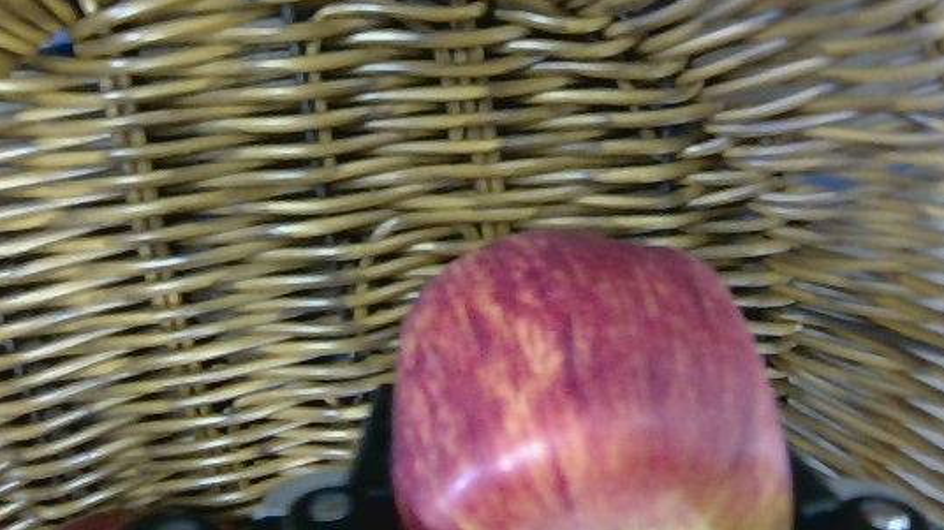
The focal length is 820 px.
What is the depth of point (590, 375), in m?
0.107
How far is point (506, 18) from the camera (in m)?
0.145
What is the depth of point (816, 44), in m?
0.134
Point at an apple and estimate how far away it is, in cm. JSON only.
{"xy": [589, 435], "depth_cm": 10.4}
